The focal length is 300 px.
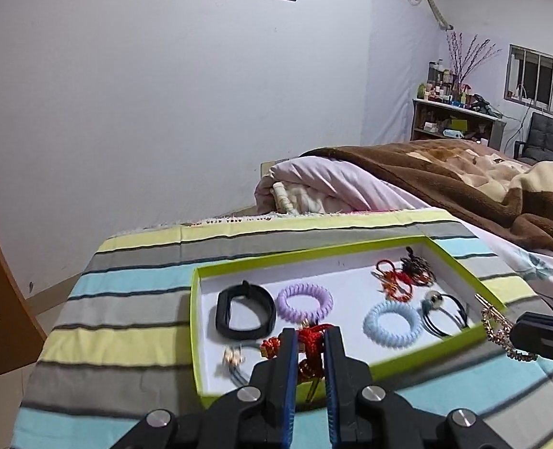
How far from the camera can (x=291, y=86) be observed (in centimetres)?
139.3

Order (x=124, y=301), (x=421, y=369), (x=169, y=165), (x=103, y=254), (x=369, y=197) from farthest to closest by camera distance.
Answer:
(x=169, y=165) > (x=369, y=197) > (x=103, y=254) > (x=124, y=301) > (x=421, y=369)

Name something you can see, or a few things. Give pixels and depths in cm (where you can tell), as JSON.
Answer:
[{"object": "red-orange knot ornament", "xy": [392, 279], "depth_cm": 30.2}, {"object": "striped cloth", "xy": [122, 347], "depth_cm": 22.8}, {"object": "gold hair clip", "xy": [497, 326], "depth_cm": 13.5}, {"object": "green-rimmed white tray", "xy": [284, 261], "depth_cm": 30.6}, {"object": "red knotted cord charm", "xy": [311, 347]}, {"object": "blue coil tie", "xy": [390, 324]}]

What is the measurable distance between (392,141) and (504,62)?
1308 millimetres

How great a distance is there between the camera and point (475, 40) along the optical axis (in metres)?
1.749

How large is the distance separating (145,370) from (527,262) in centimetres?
59.1

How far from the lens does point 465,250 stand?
0.353 metres

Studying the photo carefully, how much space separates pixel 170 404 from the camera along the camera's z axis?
180 mm

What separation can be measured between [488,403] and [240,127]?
1.348m

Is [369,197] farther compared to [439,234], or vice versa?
[369,197]

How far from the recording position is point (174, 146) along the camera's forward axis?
116.8 centimetres

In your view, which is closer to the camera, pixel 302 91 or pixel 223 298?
pixel 223 298

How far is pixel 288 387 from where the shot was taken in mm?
78

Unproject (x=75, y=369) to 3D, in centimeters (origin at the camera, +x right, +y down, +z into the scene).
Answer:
(-18.8, 12.2, 19.8)

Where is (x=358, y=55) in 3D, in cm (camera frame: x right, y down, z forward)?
(47.1, -106.2, 156.5)

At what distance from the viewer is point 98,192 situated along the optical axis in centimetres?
102.3

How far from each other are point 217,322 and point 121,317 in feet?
0.371

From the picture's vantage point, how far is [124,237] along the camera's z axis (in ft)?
1.354
